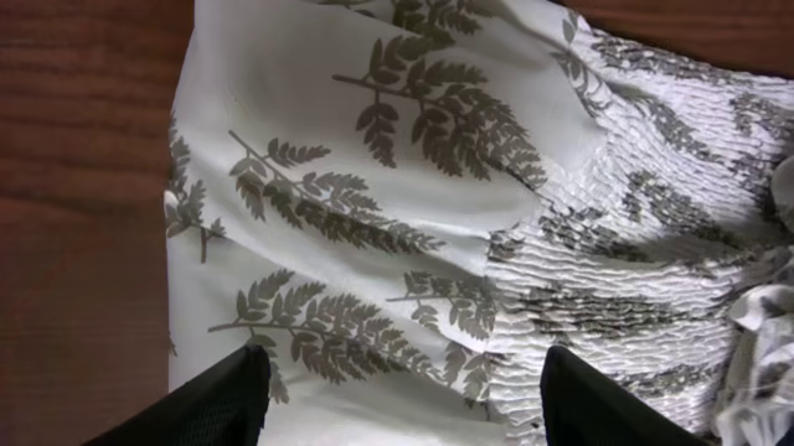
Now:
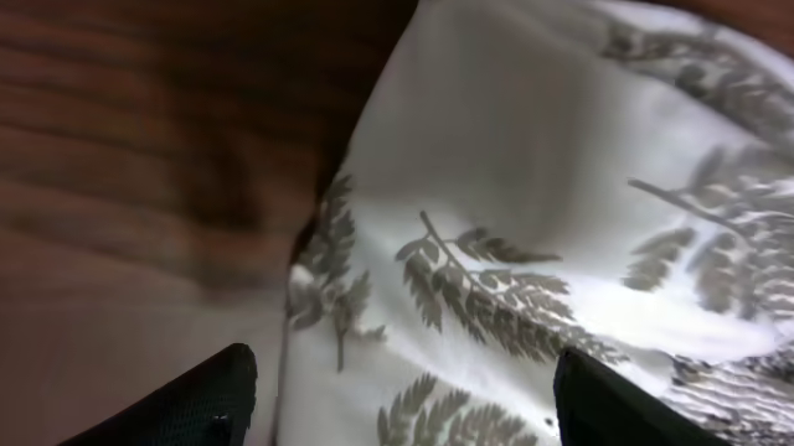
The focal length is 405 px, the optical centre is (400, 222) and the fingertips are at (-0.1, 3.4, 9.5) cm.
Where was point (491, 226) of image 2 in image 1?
[282, 135]
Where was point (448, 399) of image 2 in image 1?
[303, 289]
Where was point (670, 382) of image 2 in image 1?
[487, 259]
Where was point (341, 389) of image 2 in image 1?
[205, 275]
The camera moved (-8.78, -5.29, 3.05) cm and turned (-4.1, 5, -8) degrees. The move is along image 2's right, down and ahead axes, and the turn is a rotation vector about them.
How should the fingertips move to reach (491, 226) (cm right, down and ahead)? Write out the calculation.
Match in image 1: (282, 135)
Lens distortion: small
With the camera's turn undone = (282, 135) rotated by (4.1, -5, 8) degrees = (256, 82)
Parallax in x = 256 - 491 = -235 px
Pixels from centre = 256 - 400 = -144 px
Depth = (focal length * move right - pixels from centre * move ahead) / parallax = (405 * (-8.78) - (-144) * 3.05) / (-235) = (-3555.9 - (-439.2)) / (-235) = -3116.7 / (-235) = 13.3 cm
Right of the camera = (x - centre x) * depth / focal length = (491 - 400) * 13.3 / 405 = 3.0 cm
Down from the camera = (y - centre y) * depth / focal length = (226 - 222) * 13.3 / 405 = 0.1 cm
Offset = (right, down, depth) - fingertips = (3.0, 0.1, 13.3) - (-0.1, 3.4, 9.5) = (3.1, -3.3, 3.8) cm
If I closed now, would that point be between the fingertips? no
